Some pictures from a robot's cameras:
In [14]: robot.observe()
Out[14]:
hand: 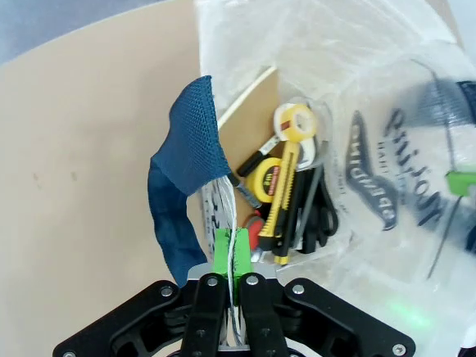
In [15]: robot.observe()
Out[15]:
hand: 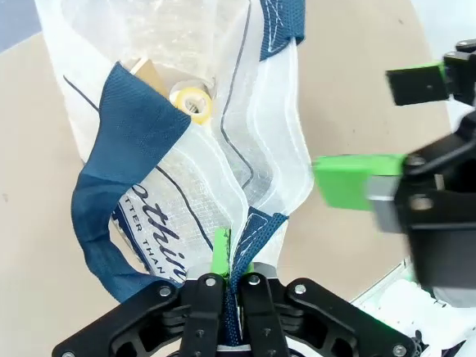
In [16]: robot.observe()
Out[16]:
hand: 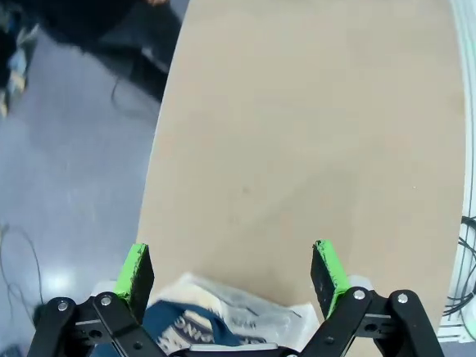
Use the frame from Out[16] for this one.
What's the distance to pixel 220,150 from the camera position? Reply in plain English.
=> I'd estimate 524mm.
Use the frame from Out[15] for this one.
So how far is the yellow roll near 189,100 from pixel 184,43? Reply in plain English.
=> They're about 80mm apart.
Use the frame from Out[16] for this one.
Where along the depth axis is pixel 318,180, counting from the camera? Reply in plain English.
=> Close to 489mm.
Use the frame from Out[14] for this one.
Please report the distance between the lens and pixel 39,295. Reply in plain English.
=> It's about 345mm away.
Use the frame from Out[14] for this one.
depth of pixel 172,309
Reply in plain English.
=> Looks like 98mm.
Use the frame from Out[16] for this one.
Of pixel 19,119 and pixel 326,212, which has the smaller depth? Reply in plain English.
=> It's pixel 326,212.
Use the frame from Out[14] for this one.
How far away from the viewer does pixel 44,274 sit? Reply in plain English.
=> Around 347mm.
